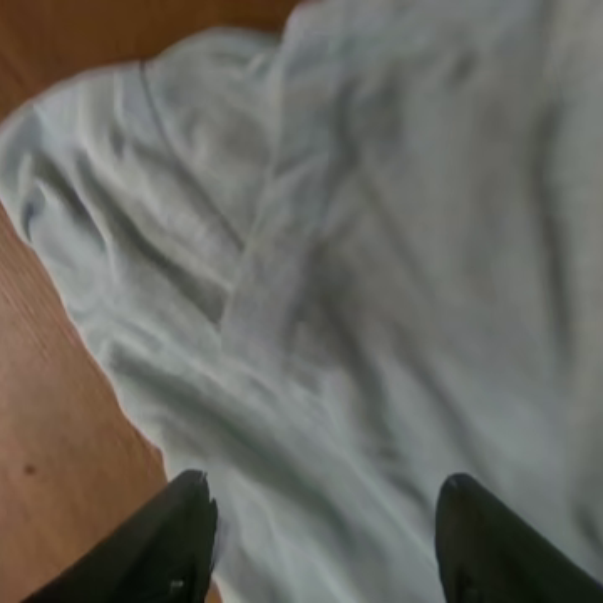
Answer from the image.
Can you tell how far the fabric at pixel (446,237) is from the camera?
7.2 inches
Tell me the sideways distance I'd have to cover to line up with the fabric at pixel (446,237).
right 1.6 inches
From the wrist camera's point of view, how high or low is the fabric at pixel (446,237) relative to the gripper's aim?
up 0.6 inches
